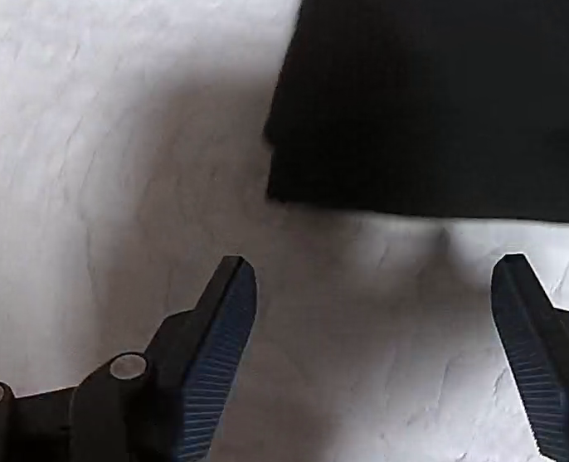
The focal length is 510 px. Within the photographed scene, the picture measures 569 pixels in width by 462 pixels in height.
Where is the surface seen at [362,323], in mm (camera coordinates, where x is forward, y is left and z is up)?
(151, -22, -28)

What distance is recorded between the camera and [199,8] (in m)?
0.19

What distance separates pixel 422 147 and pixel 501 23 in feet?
0.14

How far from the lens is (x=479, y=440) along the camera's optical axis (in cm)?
13.7

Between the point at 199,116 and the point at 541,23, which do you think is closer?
the point at 541,23

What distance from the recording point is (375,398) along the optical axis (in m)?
0.14

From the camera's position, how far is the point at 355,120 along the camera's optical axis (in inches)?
5.29

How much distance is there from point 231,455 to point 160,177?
93 millimetres

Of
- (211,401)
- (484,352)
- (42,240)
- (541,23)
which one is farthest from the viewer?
(42,240)

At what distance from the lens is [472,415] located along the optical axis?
139 mm

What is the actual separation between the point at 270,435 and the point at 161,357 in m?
0.07

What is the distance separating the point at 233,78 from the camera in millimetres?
180

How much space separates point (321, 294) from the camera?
154mm

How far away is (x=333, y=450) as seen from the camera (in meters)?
0.14

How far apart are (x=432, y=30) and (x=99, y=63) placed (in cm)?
13.3

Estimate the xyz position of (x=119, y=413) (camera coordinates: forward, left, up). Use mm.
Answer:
(75, 27, -29)

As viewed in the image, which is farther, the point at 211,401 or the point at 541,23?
the point at 541,23

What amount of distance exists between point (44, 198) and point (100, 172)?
25 mm

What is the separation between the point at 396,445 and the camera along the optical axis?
0.461ft

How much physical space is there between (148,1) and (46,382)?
15.6cm

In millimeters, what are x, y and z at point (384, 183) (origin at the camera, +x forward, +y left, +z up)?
(141, -28, 13)

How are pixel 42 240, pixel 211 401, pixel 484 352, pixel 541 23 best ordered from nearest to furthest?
pixel 211 401 → pixel 541 23 → pixel 484 352 → pixel 42 240

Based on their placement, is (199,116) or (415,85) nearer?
(415,85)
